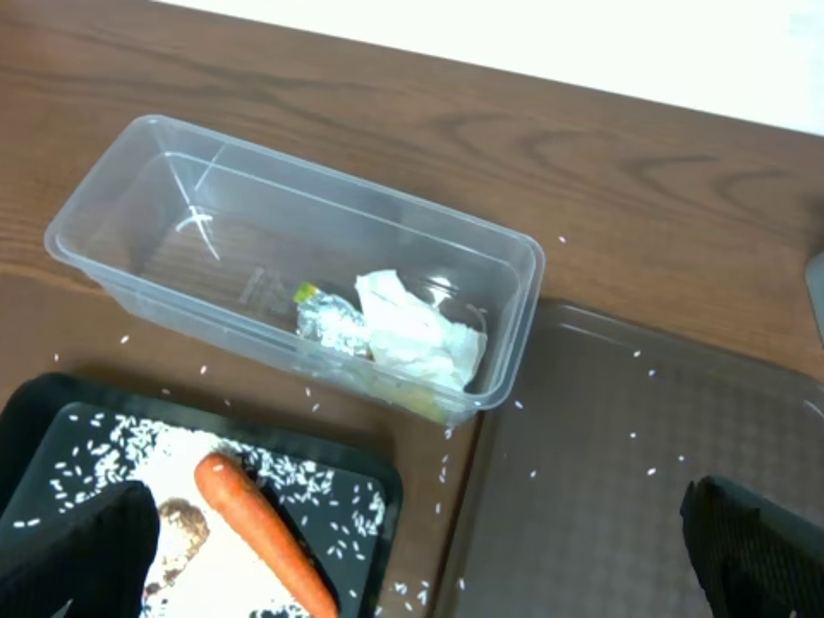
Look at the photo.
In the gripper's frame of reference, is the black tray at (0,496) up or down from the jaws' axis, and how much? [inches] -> Down by 8.0 inches.
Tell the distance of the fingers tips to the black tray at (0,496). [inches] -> 15.9 inches.
